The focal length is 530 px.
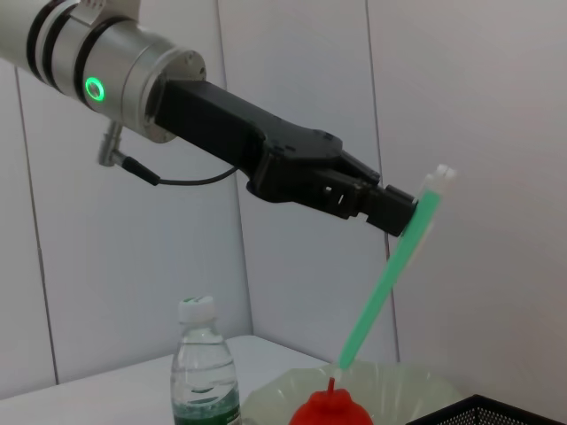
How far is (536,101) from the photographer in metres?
0.497

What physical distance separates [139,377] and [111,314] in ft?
0.404

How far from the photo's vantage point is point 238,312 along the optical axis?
1.028 m

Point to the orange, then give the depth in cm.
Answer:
[333,409], 49.2 cm

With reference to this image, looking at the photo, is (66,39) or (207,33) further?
(207,33)

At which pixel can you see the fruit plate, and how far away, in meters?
[416, 385], 0.594 meters

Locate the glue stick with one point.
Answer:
[390,274]

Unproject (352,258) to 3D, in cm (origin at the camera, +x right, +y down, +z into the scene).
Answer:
(8.7, 6.4, 74.7)

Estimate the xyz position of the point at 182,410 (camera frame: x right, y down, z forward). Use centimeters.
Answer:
(-9.1, 16.8, 45.9)

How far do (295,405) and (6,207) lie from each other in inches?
20.72

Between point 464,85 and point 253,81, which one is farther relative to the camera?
point 253,81

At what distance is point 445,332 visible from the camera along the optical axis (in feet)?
2.031

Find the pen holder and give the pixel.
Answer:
(495, 413)

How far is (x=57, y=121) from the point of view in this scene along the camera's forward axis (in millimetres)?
841

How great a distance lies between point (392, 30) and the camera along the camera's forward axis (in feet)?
2.094

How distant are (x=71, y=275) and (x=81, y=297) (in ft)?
0.127

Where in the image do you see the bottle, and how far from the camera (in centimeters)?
(204, 375), 46.2 centimeters

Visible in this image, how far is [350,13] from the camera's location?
2.288ft

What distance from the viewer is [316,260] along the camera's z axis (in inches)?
32.34

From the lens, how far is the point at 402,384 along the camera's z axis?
605 mm

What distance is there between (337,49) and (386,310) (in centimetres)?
35.4

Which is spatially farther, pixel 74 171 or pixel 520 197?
pixel 74 171
